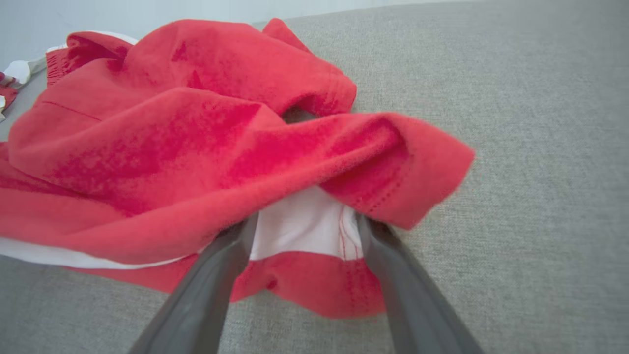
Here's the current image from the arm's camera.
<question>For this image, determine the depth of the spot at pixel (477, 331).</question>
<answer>around 9.9 cm</answer>
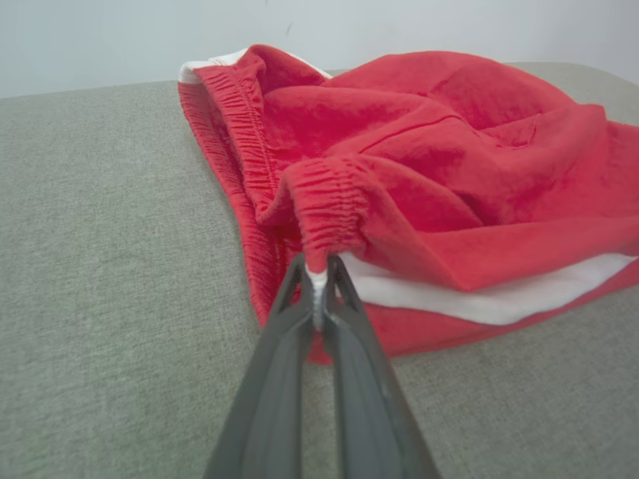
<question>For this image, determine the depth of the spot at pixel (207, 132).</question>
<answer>around 19.0 cm</answer>
